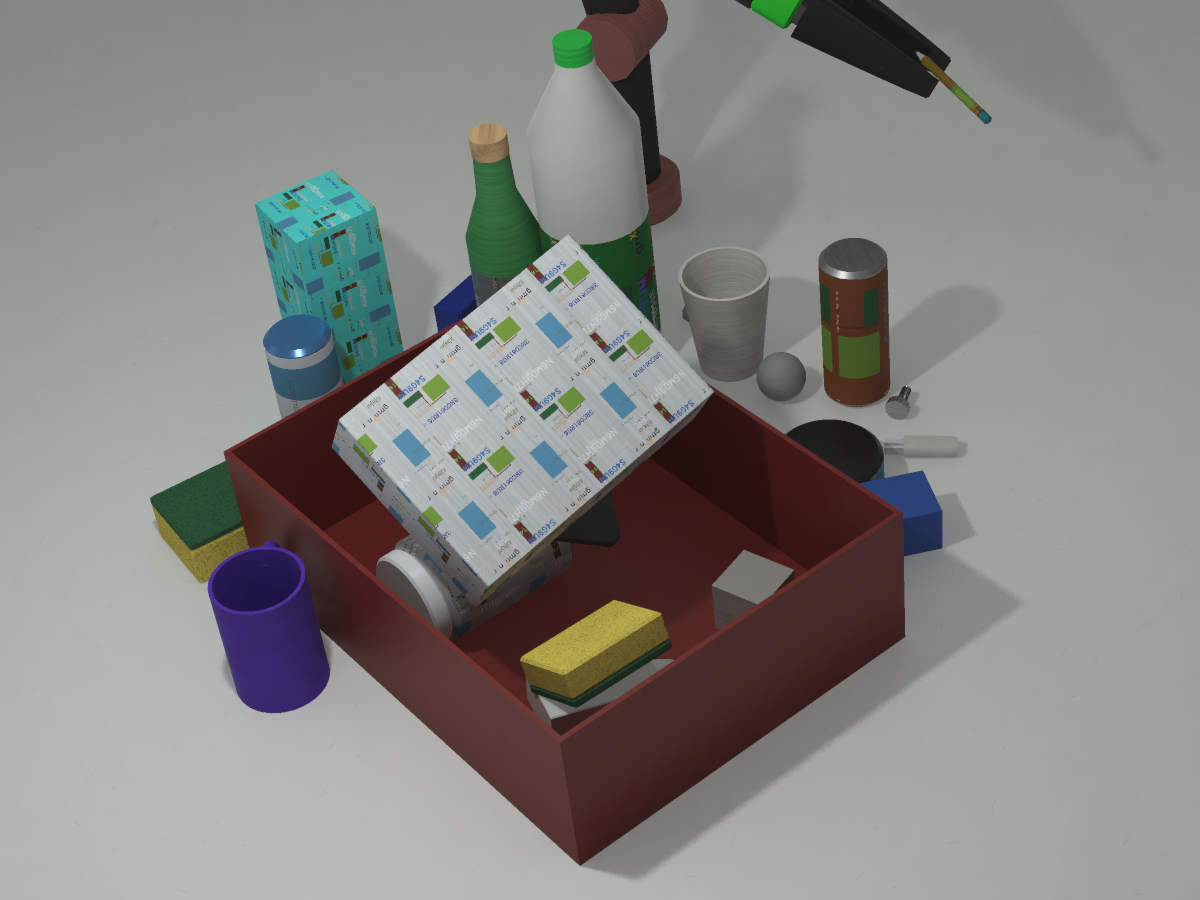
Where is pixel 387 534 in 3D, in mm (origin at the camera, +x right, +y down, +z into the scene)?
(-164, 65, 1775)

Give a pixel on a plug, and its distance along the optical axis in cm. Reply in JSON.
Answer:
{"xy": [922, 446], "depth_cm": 177.8}

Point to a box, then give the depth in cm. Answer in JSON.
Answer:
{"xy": [520, 419], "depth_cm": 156.7}

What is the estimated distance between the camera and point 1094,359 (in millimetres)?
1856

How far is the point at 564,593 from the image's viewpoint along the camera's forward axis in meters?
1.705

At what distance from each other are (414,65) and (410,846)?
3.341 ft

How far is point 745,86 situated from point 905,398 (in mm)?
517

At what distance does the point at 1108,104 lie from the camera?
213.7 centimetres

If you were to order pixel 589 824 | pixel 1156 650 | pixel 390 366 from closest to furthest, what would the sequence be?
pixel 589 824 → pixel 1156 650 → pixel 390 366

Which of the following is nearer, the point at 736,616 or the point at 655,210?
the point at 736,616

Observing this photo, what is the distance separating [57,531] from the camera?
1821mm

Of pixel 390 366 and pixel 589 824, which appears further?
pixel 390 366

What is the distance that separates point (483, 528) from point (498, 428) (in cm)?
7.1

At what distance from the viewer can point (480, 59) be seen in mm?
2312

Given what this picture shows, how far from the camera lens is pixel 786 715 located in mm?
1587

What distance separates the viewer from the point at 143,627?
1.727 m

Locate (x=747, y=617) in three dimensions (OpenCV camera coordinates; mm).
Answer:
(96, 110, 1502)

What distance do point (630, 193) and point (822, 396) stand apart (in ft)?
0.777

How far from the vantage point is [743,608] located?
162.8 cm
